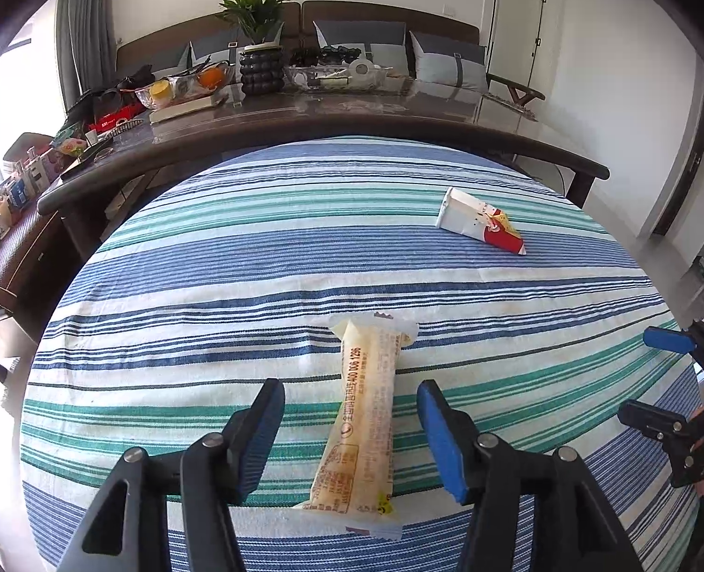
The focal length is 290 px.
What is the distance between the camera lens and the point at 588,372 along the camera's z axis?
13.7cm

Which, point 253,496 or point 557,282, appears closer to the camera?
point 253,496

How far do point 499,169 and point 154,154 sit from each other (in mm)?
502

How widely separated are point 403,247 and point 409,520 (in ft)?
0.56

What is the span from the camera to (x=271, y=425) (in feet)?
0.31

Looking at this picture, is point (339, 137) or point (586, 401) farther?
point (339, 137)

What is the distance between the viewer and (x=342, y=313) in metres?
0.16

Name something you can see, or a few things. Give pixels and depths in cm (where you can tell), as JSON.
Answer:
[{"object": "striped tablecloth", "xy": [215, 275], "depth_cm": 17.7}, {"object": "long yellow snack wrapper", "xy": [366, 419]}, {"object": "dark wooden table", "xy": [355, 116], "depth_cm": 36.6}, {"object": "potted plant", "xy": [257, 42]}]

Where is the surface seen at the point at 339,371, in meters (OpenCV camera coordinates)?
(-0.006, 0.042, 0.136)

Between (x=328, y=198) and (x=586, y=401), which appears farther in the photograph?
(x=328, y=198)

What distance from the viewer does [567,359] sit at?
0.474 ft

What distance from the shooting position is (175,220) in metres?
0.22

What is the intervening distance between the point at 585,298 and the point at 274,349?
0.25 metres

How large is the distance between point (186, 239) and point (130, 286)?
61 mm

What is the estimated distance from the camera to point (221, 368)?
0.433 ft

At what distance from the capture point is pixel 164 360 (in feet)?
0.43

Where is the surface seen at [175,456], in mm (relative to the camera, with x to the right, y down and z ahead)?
(-54, 50, 62)

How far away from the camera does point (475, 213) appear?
20.4 cm
